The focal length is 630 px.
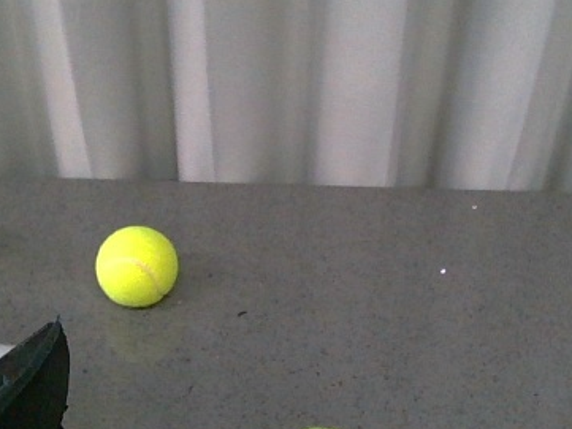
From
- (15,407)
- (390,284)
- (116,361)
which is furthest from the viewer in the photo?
(390,284)

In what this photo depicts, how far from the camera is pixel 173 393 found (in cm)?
45.3

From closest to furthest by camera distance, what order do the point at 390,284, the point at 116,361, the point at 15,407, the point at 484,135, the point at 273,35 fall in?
the point at 15,407 < the point at 116,361 < the point at 390,284 < the point at 273,35 < the point at 484,135

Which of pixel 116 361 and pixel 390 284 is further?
pixel 390 284

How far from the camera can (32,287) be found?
54.9cm

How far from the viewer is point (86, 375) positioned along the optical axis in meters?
0.464

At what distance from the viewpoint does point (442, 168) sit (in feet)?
2.438

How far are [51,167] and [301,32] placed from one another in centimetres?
33.1

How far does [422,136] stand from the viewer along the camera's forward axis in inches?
28.50

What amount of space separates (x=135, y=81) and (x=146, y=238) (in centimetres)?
23.8

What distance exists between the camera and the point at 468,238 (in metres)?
0.641

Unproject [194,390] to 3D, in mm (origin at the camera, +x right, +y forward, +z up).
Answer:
(-66, 455, -127)

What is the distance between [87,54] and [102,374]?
0.338 meters

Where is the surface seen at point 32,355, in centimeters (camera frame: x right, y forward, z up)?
(-3.6, 8.8, -2.0)

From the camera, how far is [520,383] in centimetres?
47.1

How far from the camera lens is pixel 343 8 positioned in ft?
2.043

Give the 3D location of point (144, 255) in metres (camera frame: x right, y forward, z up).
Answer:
(-0.113, 0.503, -0.033)

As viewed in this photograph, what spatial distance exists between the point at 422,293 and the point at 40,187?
0.428m

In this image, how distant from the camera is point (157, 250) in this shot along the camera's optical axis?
51.2 cm

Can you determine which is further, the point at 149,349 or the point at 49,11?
the point at 49,11

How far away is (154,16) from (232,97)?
0.373ft

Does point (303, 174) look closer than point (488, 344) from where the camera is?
No

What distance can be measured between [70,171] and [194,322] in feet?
0.996
